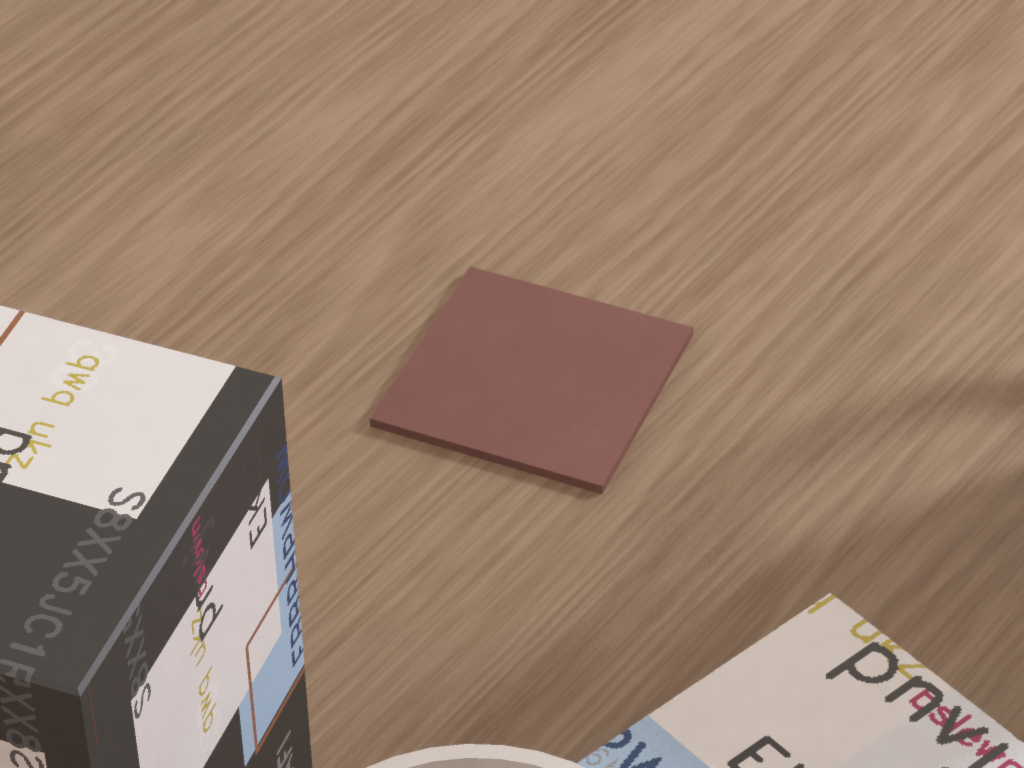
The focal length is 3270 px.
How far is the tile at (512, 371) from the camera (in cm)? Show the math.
True span: about 5.7 cm
Edges: (418, 344), (649, 411)
Apparent span = sqrt((649 - 418)^2 + (411 - 344)^2) = 241 px
Depth = focal length * true span / apparent span = 3270 * 5.7 / 241 = 77.3 cm
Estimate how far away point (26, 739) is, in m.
0.510
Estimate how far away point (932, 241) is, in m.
0.781
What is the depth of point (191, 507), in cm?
52.6
